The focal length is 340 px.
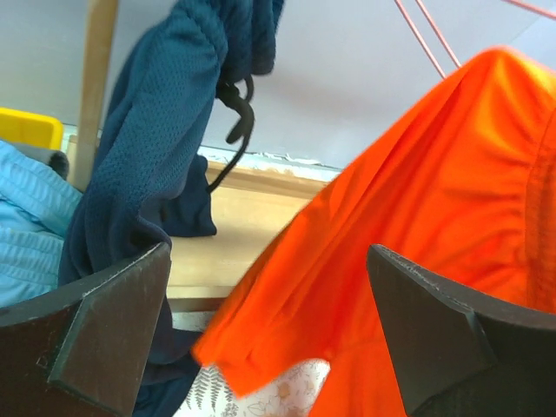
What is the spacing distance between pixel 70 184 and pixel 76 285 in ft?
1.00

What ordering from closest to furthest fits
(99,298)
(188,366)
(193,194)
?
(99,298), (188,366), (193,194)

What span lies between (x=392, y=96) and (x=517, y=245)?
0.53 meters

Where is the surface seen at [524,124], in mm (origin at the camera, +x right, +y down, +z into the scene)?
(158, -54, 210)

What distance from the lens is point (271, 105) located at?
64.1 centimetres

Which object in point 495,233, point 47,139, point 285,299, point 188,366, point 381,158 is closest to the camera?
point 495,233

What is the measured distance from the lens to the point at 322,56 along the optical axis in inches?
22.60

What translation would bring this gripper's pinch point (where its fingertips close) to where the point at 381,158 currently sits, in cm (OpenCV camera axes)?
(9.1, -6.1, 12.5)

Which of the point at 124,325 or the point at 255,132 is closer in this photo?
the point at 124,325

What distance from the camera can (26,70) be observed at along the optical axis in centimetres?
46.4

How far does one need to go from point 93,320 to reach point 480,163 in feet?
0.79

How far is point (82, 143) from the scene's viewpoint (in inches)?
12.15

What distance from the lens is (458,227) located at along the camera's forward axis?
254mm

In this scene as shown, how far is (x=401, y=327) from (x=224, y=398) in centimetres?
39.3

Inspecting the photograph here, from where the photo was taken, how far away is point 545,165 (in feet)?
0.67

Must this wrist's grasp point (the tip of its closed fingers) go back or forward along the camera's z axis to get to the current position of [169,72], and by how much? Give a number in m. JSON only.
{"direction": "forward", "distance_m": 0.047}

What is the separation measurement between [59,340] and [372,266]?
11.6 cm

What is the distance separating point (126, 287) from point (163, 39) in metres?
0.16

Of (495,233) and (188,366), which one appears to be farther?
(188,366)

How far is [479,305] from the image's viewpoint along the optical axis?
0.08m

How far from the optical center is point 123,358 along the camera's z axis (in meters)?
0.10

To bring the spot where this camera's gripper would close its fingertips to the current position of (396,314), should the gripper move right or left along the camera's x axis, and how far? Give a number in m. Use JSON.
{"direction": "right", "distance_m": 0.045}

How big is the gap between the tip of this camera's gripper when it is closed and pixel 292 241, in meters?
0.19

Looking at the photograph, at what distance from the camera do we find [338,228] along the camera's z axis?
0.31 meters

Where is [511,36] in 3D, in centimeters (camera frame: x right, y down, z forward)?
(43.7, -31.8, 61.3)

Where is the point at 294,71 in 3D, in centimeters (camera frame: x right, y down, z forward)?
(4.1, -24.2, 58.8)
